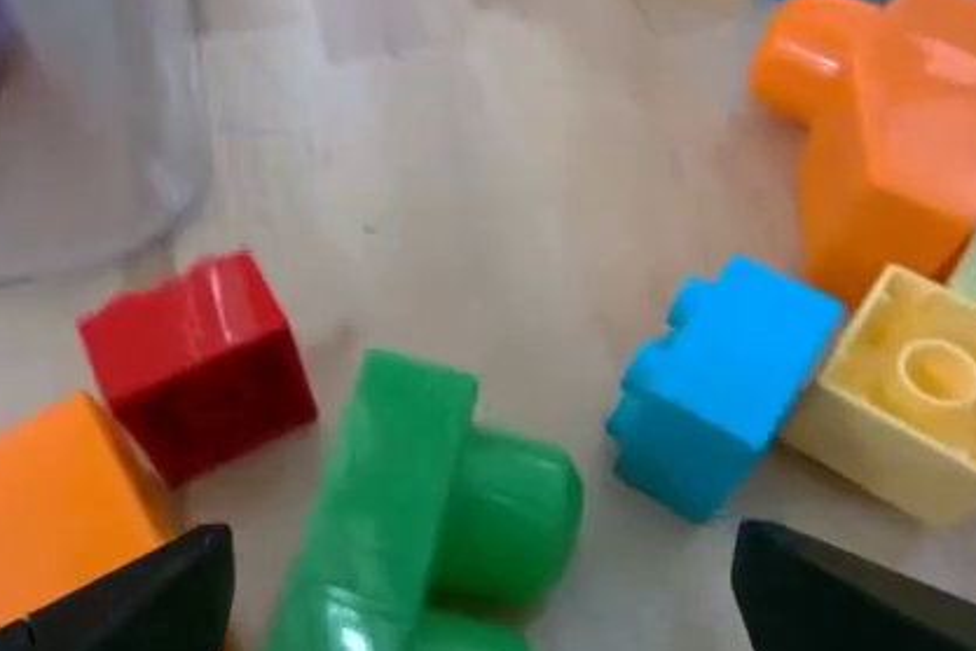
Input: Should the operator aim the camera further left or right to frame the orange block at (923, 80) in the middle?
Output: right
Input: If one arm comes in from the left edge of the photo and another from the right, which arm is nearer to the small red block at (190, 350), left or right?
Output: left
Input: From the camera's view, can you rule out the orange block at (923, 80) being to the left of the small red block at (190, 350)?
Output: yes
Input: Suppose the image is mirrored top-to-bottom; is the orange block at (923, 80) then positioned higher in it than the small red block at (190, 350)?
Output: no
